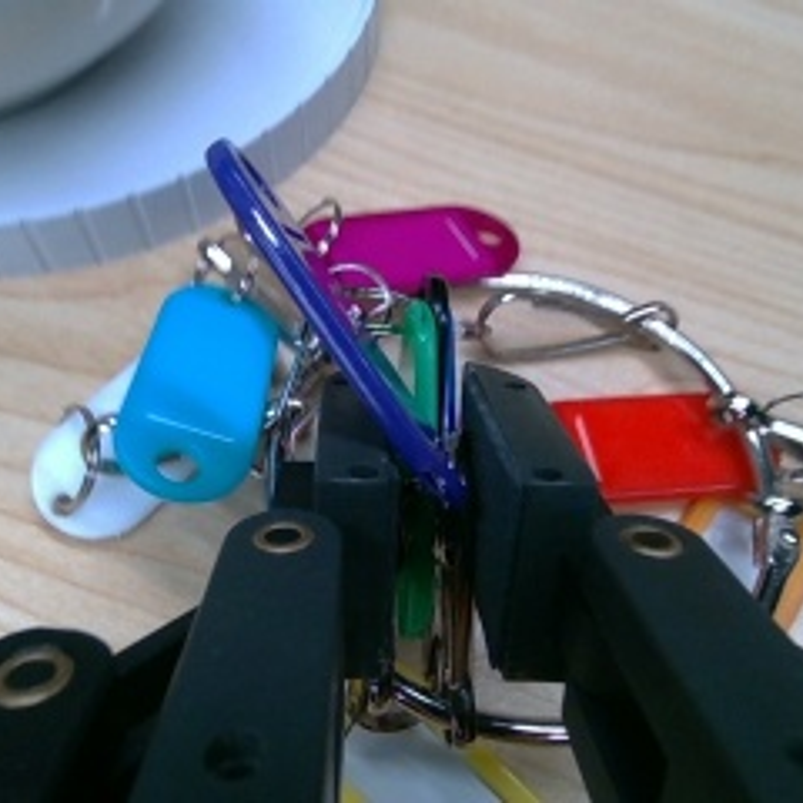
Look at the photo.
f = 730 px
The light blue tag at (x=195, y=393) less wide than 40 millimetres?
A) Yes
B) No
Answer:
A
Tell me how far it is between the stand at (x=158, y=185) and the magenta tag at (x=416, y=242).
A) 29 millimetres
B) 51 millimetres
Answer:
B
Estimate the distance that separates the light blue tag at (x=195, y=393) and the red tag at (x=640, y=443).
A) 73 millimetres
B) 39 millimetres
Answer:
A
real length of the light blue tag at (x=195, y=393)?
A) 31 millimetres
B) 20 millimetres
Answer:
A
